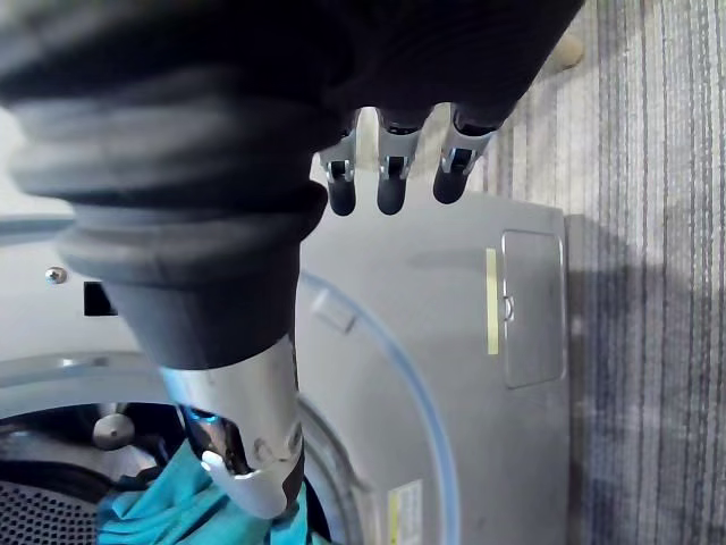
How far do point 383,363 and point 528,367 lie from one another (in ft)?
0.594

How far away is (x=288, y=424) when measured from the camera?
7.4 cm

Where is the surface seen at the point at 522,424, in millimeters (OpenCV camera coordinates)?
(167, 139, 340)

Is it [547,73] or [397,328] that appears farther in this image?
[547,73]

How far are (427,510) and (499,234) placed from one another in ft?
0.822

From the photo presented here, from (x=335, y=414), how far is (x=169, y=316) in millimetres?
197

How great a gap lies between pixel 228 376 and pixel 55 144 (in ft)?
0.137

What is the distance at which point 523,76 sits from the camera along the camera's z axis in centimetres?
7.0

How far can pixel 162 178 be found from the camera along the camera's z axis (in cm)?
4.4

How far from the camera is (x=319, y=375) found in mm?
225

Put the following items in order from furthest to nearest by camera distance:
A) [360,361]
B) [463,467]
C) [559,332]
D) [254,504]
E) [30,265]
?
1. [559,332]
2. [463,467]
3. [360,361]
4. [30,265]
5. [254,504]

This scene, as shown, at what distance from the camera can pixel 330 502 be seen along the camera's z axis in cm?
23.0

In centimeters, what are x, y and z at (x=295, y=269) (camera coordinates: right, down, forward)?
(-1.1, -0.3, 6.4)

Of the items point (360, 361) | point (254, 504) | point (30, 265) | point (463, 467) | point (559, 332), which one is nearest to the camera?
point (254, 504)

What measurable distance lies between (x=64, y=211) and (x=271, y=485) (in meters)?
0.165

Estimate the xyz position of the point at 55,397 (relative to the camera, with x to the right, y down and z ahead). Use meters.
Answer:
(-0.143, 0.054, 0.161)

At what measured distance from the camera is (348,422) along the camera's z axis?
0.236 m

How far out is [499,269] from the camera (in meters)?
0.329

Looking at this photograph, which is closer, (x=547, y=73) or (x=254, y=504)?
(x=254, y=504)

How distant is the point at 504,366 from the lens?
0.325m

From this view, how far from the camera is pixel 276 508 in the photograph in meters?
0.083

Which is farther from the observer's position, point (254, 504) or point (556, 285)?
point (556, 285)

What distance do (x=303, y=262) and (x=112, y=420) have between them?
13.1 cm
